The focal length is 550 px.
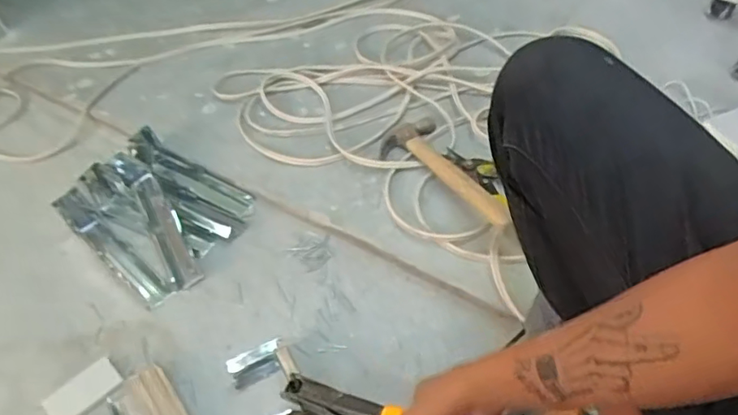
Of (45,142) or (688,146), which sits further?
(45,142)

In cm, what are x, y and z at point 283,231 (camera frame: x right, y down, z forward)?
(-14.0, 4.0, 89.4)

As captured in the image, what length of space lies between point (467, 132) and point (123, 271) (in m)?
0.63

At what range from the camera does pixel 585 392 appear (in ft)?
1.33

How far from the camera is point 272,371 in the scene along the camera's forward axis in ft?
2.47

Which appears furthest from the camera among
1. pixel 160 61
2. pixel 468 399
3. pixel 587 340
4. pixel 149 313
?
pixel 160 61

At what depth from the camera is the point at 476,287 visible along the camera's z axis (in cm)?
82.2

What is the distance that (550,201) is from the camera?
0.46 m

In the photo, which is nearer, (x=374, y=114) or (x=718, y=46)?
(x=374, y=114)

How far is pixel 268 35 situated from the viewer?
4.050ft

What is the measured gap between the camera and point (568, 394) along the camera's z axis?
0.42 m

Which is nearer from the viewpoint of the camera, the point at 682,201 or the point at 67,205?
the point at 682,201

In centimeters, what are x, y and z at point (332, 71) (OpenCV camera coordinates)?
(-7.5, -27.8, 112.1)

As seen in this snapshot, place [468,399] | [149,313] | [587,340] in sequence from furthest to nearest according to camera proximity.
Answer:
[149,313], [468,399], [587,340]

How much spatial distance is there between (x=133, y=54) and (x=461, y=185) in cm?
76.8

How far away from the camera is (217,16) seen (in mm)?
1385

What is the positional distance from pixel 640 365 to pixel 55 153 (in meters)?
1.02

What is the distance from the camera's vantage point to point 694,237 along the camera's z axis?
16.52 inches

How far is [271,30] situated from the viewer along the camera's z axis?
1253mm

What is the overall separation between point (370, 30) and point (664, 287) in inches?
39.60

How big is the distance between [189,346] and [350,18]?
83.1 cm

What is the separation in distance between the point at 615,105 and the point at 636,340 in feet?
0.61

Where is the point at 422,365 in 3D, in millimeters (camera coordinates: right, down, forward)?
(76, 223, 776)
